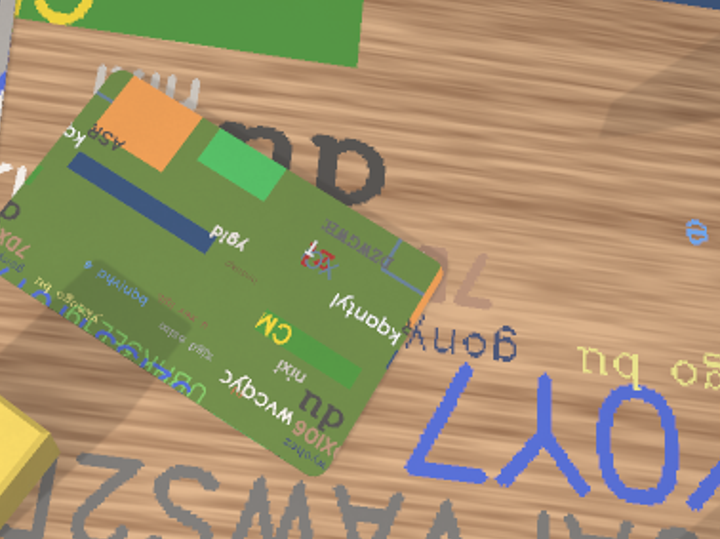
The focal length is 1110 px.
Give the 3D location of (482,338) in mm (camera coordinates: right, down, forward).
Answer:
(26, 14, 239)

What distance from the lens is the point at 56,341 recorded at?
0.223 m

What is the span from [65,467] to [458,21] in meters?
0.136

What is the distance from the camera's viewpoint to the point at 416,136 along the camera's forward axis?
25.2 centimetres

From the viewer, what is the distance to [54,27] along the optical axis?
0.246 metres

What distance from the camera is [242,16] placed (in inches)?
10.03

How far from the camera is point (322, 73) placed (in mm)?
253

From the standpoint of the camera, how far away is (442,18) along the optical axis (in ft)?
0.865

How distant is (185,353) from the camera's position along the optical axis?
22.6 centimetres

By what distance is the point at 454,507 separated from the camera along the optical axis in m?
0.227

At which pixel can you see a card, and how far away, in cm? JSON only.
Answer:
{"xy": [212, 269], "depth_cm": 23.2}

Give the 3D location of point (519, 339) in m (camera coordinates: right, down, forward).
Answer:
(0.034, 0.015, 0.241)

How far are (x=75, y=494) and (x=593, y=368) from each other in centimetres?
11.1
